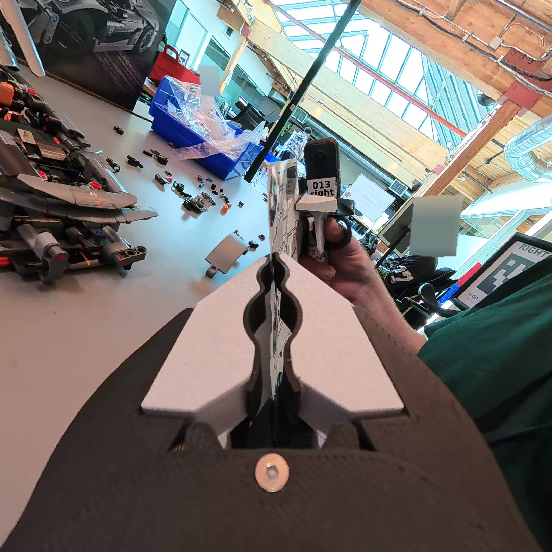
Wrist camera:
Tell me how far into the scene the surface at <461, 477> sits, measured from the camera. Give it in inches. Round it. ~2 in
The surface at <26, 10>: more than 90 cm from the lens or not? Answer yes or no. no
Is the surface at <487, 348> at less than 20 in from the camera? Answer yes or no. yes
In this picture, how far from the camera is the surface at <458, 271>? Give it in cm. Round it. ~472 cm
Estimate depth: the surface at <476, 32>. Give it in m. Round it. ~3.28 m
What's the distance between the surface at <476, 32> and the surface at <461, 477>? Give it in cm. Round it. ~491 cm
